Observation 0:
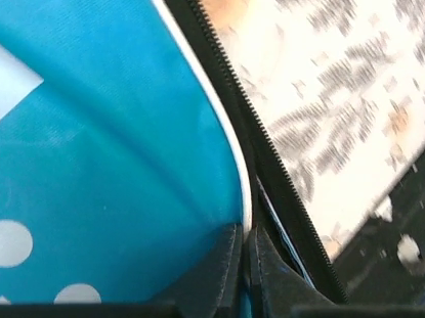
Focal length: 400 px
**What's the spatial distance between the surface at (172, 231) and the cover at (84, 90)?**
The straight-line distance between the surface at (172, 231) and the cover at (84, 90) is 5.7 centimetres.

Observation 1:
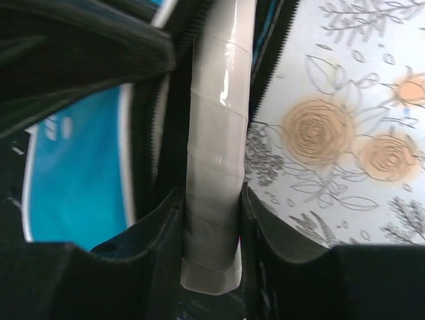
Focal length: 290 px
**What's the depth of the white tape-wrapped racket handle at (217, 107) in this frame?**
Looking through the camera, the white tape-wrapped racket handle at (217, 107) is about 12.2 centimetres away.

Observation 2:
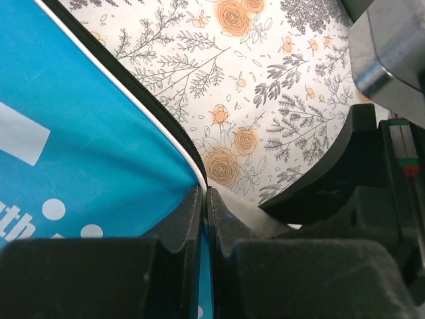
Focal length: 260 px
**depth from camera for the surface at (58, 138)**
Measured from the camera, the surface at (58, 138) is 13.9 centimetres away.

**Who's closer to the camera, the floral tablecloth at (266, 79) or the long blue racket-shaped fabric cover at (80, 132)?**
In the comparison between the floral tablecloth at (266, 79) and the long blue racket-shaped fabric cover at (80, 132), the closer to the camera is the long blue racket-shaped fabric cover.

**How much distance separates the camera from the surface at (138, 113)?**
The estimated depth of the surface at (138, 113) from the camera is 13.9 centimetres.

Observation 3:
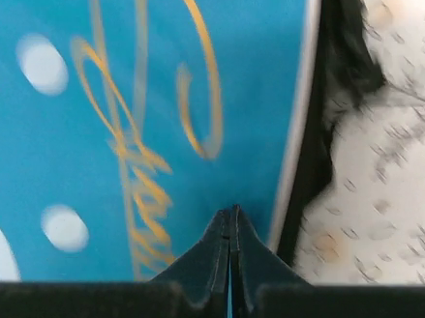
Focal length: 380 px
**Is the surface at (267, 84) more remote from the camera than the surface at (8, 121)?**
No.

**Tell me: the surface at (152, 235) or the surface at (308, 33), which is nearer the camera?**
From the camera's viewpoint, the closer of the surface at (152, 235) and the surface at (308, 33) is the surface at (308, 33).

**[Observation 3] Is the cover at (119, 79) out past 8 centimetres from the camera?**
Yes.

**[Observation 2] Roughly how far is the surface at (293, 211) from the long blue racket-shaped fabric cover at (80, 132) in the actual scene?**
In the real scene, the surface at (293, 211) and the long blue racket-shaped fabric cover at (80, 132) are separated by 14.9 centimetres, point to point.

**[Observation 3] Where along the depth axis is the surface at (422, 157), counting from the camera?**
Seen from the camera, the surface at (422, 157) lies at a depth of 14.4 centimetres.

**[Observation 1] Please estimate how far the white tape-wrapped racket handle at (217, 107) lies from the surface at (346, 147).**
The estimated distance from the surface at (346, 147) to the white tape-wrapped racket handle at (217, 107) is 9.0 centimetres.

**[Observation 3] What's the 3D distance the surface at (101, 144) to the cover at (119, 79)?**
distance from the surface at (101, 144) to the cover at (119, 79) is roughly 2.8 centimetres

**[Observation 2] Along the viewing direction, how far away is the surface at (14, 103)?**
The surface at (14, 103) lies at roughly 13.6 centimetres from the camera.

